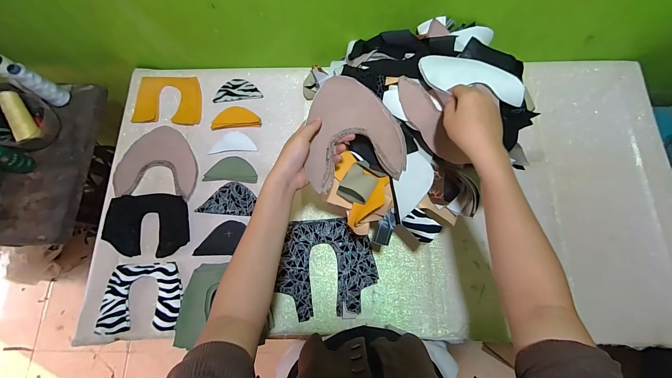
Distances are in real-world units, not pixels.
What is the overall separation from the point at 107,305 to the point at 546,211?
89.2 centimetres

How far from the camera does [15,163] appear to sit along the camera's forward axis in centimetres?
61.4

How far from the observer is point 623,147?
2.027 feet

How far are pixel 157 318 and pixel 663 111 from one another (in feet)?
4.342

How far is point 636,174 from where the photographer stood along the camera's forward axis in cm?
59.7

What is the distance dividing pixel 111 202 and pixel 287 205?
1.428 ft

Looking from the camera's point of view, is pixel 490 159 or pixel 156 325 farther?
pixel 156 325

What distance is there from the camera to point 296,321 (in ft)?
1.829

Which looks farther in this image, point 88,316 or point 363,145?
point 88,316

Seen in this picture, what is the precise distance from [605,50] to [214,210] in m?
0.933

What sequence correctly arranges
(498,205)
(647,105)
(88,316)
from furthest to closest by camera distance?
(647,105)
(88,316)
(498,205)

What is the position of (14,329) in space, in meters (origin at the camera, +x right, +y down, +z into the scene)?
(-1.314, 0.573, 1.198)

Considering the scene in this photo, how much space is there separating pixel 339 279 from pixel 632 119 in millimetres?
707

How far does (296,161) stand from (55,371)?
1546 millimetres

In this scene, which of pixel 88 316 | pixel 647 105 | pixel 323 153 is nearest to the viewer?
pixel 323 153

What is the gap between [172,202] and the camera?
24.47 inches

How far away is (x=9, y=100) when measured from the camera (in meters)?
0.621

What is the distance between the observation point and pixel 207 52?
0.661 meters

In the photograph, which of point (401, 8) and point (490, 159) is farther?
point (401, 8)

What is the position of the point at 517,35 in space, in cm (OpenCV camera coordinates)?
(38.6, -32.8, 62.4)

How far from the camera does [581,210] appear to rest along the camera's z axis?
608mm

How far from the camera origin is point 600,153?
621 mm

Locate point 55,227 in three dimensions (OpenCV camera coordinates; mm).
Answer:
(-602, 83, 629)
